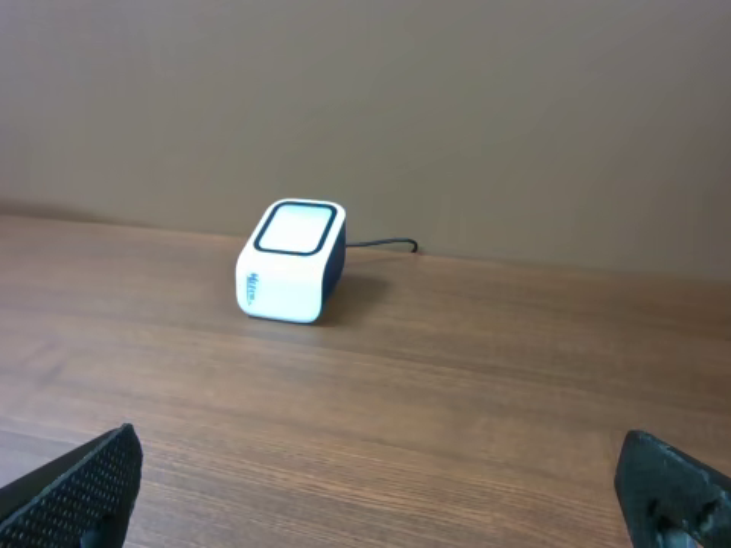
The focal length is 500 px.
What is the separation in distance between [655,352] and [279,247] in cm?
36.4

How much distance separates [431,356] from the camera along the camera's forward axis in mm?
434

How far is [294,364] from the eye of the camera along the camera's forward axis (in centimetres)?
42.7

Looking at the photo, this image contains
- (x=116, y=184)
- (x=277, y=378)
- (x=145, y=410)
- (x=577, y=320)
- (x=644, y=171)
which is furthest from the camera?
(x=116, y=184)

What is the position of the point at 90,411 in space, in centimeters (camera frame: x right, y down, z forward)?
(-20.7, 10.4, 37.6)

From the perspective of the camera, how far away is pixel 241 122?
62.8cm

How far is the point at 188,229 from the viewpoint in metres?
0.72

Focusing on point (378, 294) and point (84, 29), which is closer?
point (378, 294)

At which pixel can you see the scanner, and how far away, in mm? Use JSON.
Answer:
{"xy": [291, 262], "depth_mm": 473}

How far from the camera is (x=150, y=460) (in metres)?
0.33

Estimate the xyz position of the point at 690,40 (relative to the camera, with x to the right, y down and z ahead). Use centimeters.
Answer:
(31.9, -23.0, 47.0)

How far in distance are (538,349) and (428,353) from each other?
100mm

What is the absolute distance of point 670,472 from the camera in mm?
77

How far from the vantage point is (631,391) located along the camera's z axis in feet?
1.28

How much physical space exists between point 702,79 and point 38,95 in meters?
0.82

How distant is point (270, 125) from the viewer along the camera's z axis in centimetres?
62.0

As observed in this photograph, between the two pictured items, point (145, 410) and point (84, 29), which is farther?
point (84, 29)

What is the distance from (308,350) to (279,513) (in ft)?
0.55
